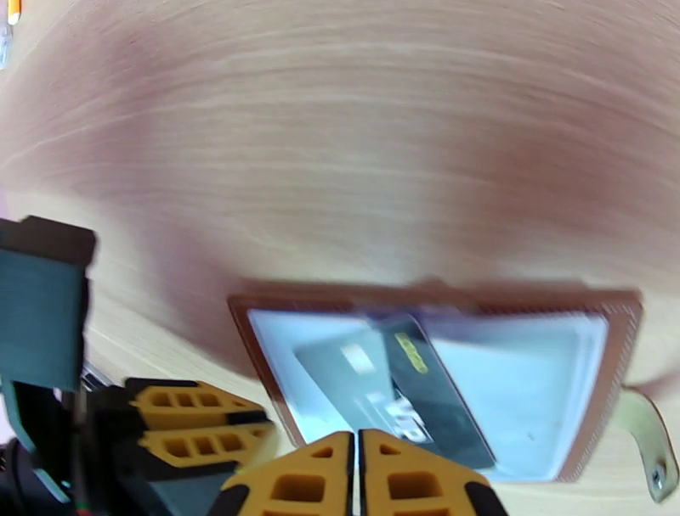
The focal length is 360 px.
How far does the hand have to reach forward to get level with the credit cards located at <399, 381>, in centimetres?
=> 3.7cm
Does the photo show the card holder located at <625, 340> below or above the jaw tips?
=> above
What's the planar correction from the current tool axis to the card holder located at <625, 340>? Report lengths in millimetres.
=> 91mm to the right; 20mm up
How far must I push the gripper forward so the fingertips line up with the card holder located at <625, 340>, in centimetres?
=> 1.2cm
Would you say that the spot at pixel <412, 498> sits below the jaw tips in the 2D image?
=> yes
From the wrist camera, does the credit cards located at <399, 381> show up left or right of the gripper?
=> right
